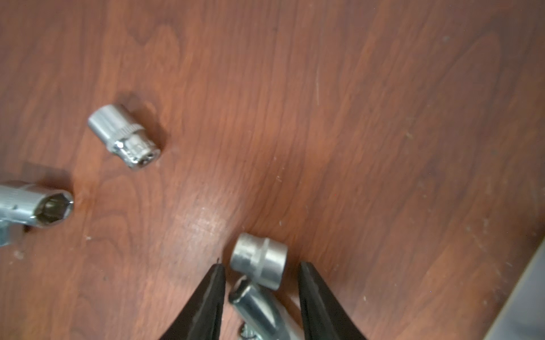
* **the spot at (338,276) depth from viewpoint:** 3.9 inches
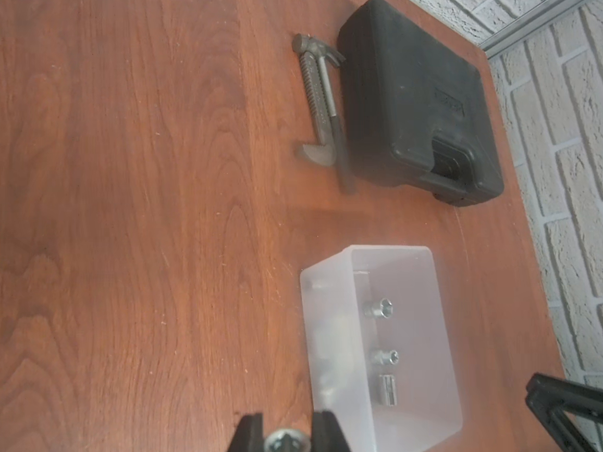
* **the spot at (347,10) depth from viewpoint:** 18.4 inches
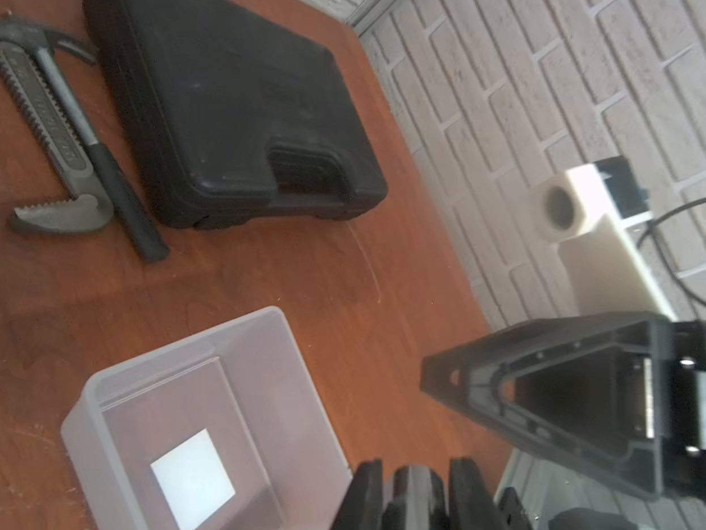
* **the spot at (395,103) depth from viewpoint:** 28.8 inches
